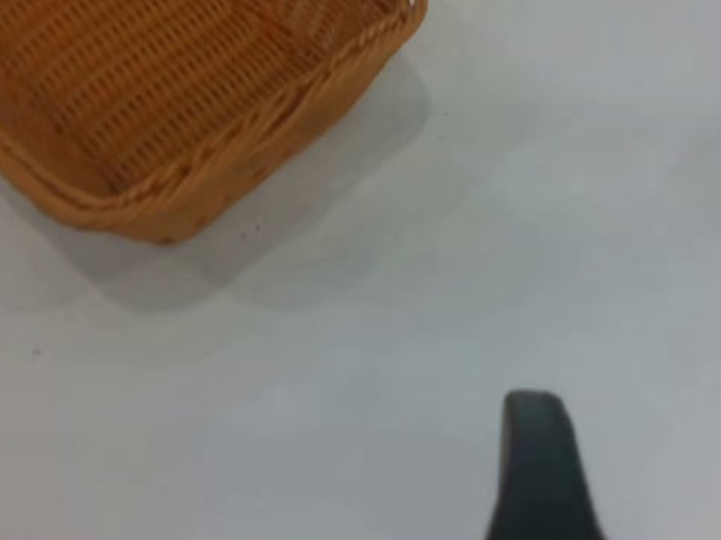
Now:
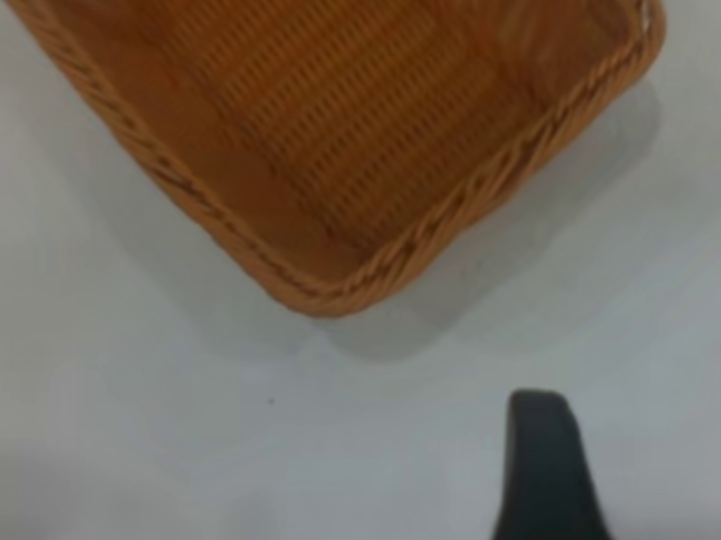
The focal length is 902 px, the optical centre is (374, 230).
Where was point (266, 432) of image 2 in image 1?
[31, 379]
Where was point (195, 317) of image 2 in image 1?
out of view
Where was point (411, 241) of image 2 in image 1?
[186, 164]
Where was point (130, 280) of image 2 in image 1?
out of view
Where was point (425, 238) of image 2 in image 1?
[201, 162]
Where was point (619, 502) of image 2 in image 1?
[375, 438]
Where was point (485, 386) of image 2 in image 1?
[257, 335]
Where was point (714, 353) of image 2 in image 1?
[466, 306]
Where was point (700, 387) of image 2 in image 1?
[453, 336]
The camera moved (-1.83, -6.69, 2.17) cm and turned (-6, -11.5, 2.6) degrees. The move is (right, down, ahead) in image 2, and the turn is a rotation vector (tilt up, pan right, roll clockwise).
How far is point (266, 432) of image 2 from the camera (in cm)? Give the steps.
Match in image 1: (31, 379)
Lens distortion: small
With the camera's turn undone = (31, 379) rotated by (6, 11.5, -2.6) degrees = (233, 288)
Parallax in y = 288 - 432 = -144 px
Pixels from centre = 288 - 230 = 58 px
Depth = (focal length * move down - pixels from centre * move ahead) / parallax = (902 * (-6.69) - 58 * 2.17) / (-144) = (-6034.38 - 125.86) / (-144) = -6160.24 / (-144) = 42.8 cm
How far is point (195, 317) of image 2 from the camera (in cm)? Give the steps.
Match in image 1: out of view, so can't triangulate
Depth by eye ~ 45.7 cm
